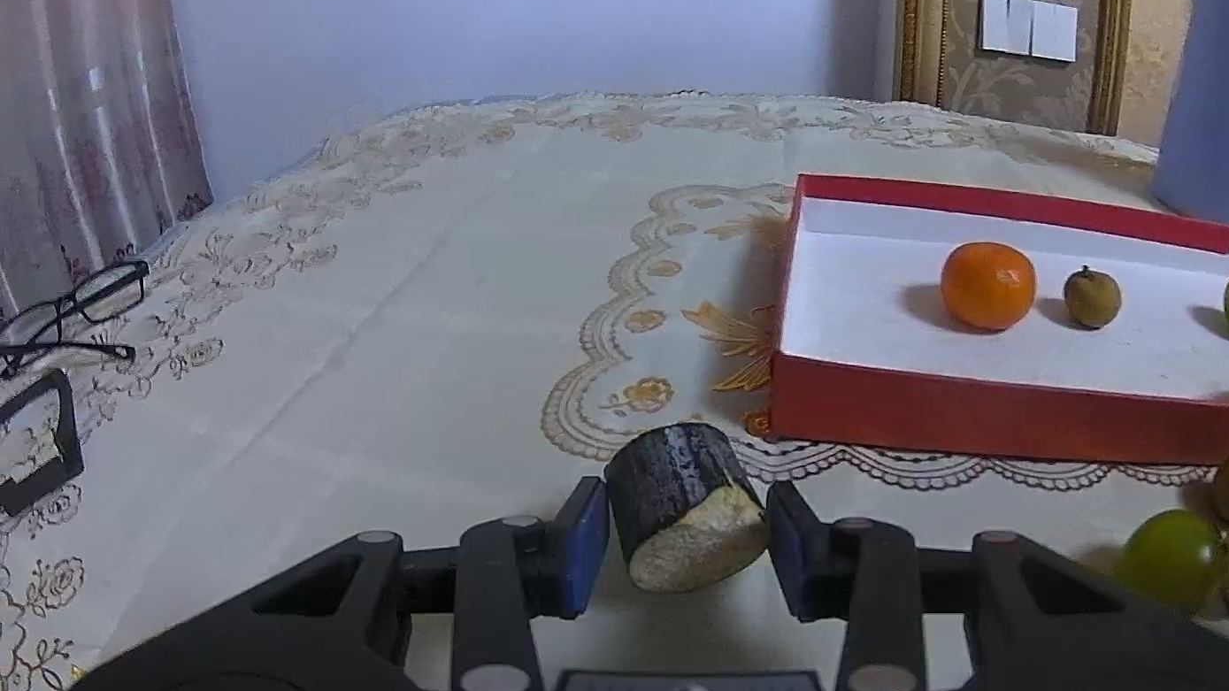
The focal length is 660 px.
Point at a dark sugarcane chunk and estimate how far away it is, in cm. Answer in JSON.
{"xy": [690, 522], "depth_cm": 12.9}
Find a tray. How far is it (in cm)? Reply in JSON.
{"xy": [852, 270], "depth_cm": 33.0}
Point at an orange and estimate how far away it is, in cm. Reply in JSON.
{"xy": [985, 282], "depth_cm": 26.5}
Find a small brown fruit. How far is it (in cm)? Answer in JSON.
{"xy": [1094, 295], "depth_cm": 26.5}
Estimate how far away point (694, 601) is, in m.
0.169
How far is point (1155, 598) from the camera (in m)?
0.140
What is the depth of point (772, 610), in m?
0.165
